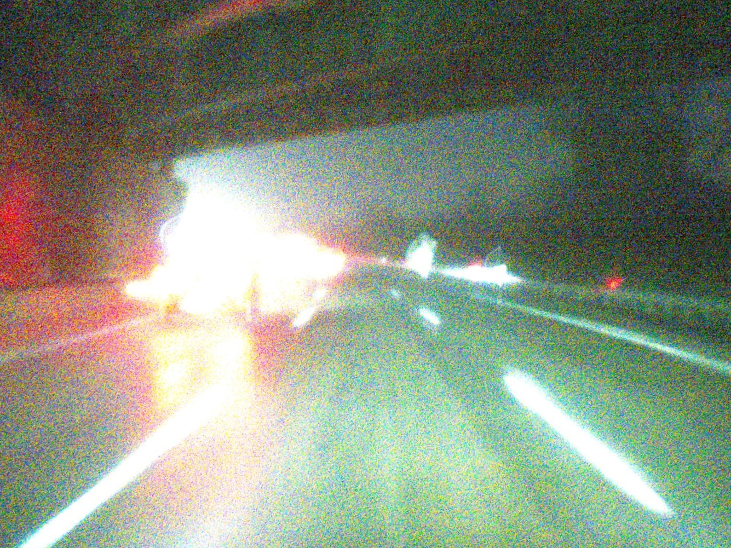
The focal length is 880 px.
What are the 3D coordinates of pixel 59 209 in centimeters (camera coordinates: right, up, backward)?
(-713, 144, -2111)

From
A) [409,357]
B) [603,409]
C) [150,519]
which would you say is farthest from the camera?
[409,357]

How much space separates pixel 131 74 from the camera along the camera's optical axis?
94.5 ft

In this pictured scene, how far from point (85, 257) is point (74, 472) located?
710 inches

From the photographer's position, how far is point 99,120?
31275mm

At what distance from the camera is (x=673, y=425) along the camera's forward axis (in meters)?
8.22

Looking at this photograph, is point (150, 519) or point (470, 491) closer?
point (150, 519)

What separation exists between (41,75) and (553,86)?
14.9 m

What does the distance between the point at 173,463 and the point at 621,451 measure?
3.47m

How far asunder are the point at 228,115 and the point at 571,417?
77.9ft

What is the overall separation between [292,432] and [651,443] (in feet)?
10.2

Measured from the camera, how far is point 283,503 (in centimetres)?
570

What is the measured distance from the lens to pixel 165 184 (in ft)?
105

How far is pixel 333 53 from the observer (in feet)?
59.6

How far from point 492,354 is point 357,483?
28.1 feet

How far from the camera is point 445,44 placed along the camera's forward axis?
49.5 ft

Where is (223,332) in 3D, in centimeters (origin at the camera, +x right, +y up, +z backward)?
(-293, -115, -1854)

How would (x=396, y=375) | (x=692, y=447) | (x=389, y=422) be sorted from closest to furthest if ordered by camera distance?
(x=692, y=447) → (x=389, y=422) → (x=396, y=375)

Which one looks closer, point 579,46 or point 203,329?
point 579,46

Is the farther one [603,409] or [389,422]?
[603,409]

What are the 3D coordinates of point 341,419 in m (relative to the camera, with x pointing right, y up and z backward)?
(-0.23, -1.36, -8.73)

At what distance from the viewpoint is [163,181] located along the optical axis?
31761mm

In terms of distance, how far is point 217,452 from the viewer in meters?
7.01
